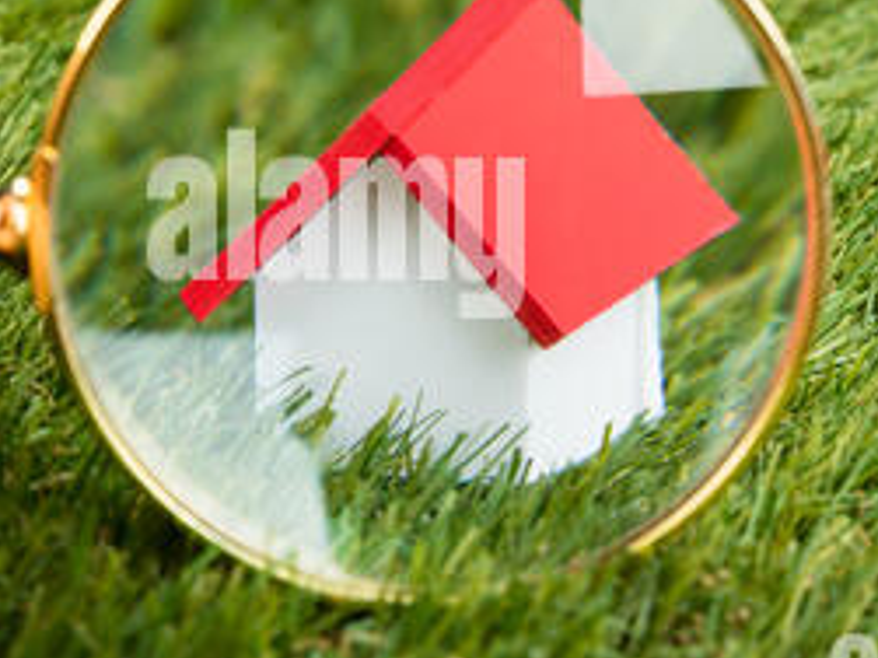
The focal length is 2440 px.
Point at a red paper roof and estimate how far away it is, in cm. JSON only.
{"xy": [526, 120], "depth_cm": 24.6}
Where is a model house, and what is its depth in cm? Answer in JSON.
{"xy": [477, 243], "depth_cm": 24.9}
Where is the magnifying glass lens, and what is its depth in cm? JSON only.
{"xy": [428, 222], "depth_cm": 25.0}
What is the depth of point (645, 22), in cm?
24.2
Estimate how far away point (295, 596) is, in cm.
24.5
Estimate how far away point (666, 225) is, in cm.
24.7
